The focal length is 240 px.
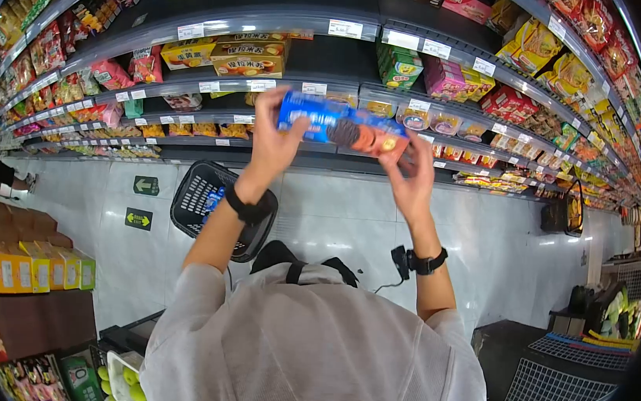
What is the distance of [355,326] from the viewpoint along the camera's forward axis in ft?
0.883

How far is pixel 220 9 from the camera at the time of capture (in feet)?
1.535

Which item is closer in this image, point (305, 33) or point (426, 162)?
point (426, 162)

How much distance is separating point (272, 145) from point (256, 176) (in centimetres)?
5.8

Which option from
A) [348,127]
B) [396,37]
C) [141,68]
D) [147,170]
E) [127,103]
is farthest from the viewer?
[147,170]

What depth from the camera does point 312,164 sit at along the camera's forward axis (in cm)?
149.5

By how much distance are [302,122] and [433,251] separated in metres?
0.319

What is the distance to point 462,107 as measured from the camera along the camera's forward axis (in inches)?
30.67

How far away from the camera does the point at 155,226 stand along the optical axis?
1504 mm

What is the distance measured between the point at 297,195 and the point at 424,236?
4.100 ft

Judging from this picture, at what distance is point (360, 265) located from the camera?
1.589m

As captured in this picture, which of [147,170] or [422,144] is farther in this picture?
[147,170]

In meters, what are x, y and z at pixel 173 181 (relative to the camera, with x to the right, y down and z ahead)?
(-1.102, -0.134, 1.566)

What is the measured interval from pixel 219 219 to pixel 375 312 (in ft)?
0.945

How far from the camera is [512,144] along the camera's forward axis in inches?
41.04

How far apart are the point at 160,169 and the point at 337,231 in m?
1.421

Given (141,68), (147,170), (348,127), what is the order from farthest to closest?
1. (147,170)
2. (141,68)
3. (348,127)

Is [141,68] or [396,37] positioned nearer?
[396,37]

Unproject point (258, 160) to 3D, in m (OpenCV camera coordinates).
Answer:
(-0.096, -0.061, 0.360)

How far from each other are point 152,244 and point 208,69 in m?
1.388

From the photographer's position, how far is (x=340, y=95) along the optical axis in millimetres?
906

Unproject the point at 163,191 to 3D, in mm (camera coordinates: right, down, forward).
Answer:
(-1201, -57, 1564)

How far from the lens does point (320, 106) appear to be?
1.140 ft
